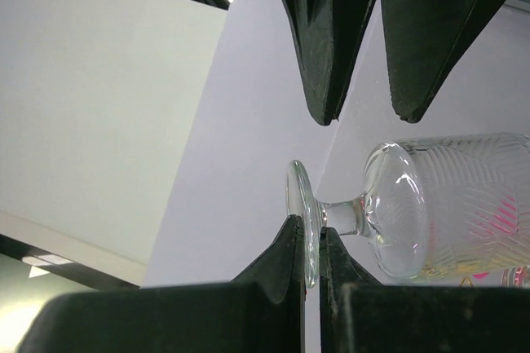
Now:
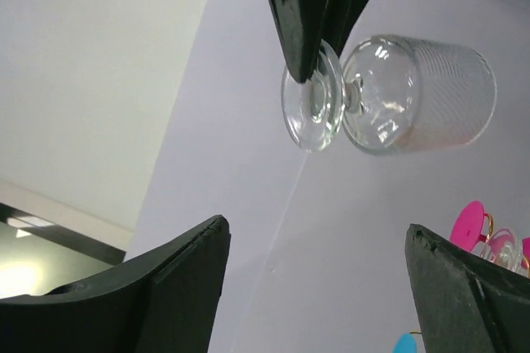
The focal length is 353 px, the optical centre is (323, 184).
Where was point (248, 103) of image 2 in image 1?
[260, 133]
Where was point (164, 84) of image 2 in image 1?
[178, 119]
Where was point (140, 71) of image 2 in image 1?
[155, 108]
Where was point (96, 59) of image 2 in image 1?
[113, 99]
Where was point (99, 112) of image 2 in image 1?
[115, 148]
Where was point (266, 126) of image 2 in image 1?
[278, 156]
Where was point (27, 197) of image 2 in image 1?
[43, 234]
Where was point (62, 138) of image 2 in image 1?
[79, 175]
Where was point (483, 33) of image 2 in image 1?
[487, 58]
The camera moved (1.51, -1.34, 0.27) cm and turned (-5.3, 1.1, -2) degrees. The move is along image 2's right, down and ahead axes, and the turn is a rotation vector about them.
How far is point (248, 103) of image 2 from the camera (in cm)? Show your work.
Same point in image 1: (260, 133)
Lens distortion: small
Corrected for the turn = (260, 133) rotated by (5.3, -1.1, 2) degrees = (254, 97)
Parallax in x = 254 - 248 = 6 px, too small to triangulate
Depth by eye ≈ 84.7 cm
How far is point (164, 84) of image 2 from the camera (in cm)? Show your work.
Same point in image 1: (178, 119)
Lens distortion: small
Corrected for the turn = (178, 119) rotated by (5.3, -1.1, 2) degrees = (170, 79)
Parallax in x = 170 - 164 = 6 px, too small to triangulate
Depth by eye ≈ 93.9 cm
